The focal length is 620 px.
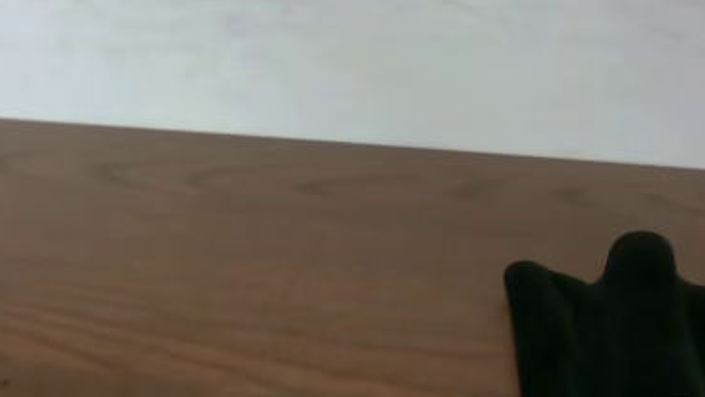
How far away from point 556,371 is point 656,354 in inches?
2.06

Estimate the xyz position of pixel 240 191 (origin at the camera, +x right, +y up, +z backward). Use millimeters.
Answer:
(-97, 5, -536)

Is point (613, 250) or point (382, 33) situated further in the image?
point (382, 33)

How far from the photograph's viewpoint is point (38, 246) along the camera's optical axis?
0.454m

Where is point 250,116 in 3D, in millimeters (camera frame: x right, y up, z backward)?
(-105, 84, -634)

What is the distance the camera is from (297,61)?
600 mm

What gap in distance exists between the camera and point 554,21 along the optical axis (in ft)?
1.793

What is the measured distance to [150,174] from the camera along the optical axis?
22.20 inches

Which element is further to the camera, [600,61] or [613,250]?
[600,61]

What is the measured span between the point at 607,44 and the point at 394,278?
0.301 metres

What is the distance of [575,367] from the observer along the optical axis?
1.092 ft

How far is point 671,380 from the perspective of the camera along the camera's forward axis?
308 mm

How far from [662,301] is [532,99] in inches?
11.00

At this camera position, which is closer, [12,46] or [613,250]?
[613,250]

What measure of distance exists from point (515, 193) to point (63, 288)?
36.8 cm

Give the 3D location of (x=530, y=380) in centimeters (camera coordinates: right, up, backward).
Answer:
(9.8, -10.0, -33.3)

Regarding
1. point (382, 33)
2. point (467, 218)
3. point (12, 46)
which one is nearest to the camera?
point (467, 218)

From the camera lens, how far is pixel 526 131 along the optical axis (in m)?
0.595

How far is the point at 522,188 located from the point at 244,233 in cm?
25.0

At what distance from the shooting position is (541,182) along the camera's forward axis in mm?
559

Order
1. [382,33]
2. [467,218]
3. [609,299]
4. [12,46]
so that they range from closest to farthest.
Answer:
[609,299] → [467,218] → [382,33] → [12,46]

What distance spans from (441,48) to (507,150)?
0.392ft

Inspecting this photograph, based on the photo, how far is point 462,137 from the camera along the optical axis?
60.8 centimetres
